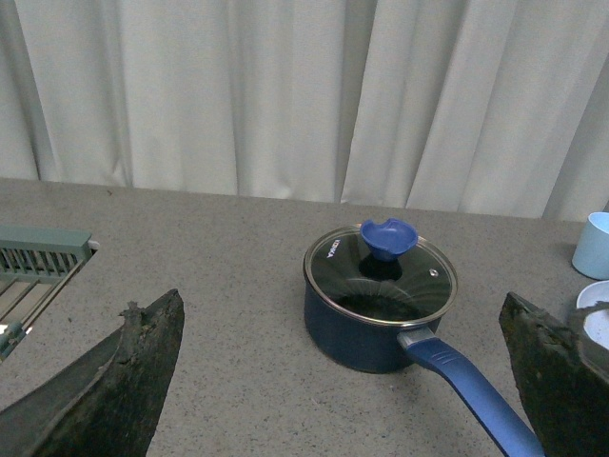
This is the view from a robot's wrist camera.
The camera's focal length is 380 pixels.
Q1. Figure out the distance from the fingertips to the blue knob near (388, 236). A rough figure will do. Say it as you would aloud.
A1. thirty-two centimetres

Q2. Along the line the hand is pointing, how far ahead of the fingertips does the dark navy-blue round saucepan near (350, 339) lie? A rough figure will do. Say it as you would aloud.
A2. twenty centimetres

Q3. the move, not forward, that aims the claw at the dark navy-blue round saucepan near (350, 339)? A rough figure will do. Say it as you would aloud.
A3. four centimetres right, then twenty-two centimetres down

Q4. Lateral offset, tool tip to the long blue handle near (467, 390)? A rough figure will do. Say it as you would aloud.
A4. twelve centimetres right

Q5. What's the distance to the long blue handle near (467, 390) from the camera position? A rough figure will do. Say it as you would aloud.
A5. twenty-nine centimetres

